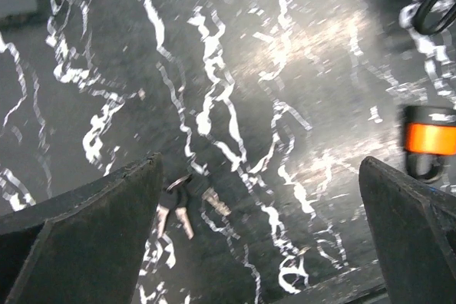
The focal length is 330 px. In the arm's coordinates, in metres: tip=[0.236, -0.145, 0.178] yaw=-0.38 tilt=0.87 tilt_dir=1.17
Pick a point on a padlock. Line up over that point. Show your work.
Padlock: pixel (432, 123)
Going straight down, the gripper lands at: (257, 140)
Gap right in the picture ≈ 0.153 m
Gap up in the picture ≈ 0.017 m
Picture right, in the arm's axes = (cos(yaw), sin(yaw)) = (cos(-0.38), sin(-0.38)) = (0.929, -0.371)
Picture up, in the arm's axes = (-sin(yaw), cos(yaw)) = (0.371, 0.929)
Move = gap right × picture right + gap up × picture up = 0.153 × (0.929, -0.371) + 0.017 × (0.371, 0.929) = (0.148, -0.041) m
Target = tip + move = (0.236, -0.145) + (0.148, -0.041) = (0.384, -0.186) m
Length of the move = √(0.148² + (-0.041)²) = 0.154 m
Lined up before moving (within 0.02 m)? 0.154 ≥ 0.02, so no
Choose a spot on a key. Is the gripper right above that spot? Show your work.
Key: pixel (181, 208)
Going straight down, the gripper lands at: (257, 140)
Gap right in the picture ≈ -0.071 m
Gap up in the picture ≈ -0.063 m
Picture right, in the arm's axes = (cos(yaw), sin(yaw)) = (cos(-0.38), sin(-0.38)) = (0.929, -0.371)
Picture up, in the arm's axes = (-sin(yaw), cos(yaw)) = (0.371, 0.929)
Move = gap right × picture right + gap up × picture up = -0.071 × (0.929, -0.371) + (-0.063) × (0.371, 0.929) = (-0.089, -0.032) m
Target = tip + move = (0.236, -0.145) + (-0.089, -0.032) = (0.147, -0.177) m
Length of the move = √((-0.089)² + (-0.032)²) = 0.095 m
Lined up (within 0.02 m)? 0.095 ≥ 0.02, so no
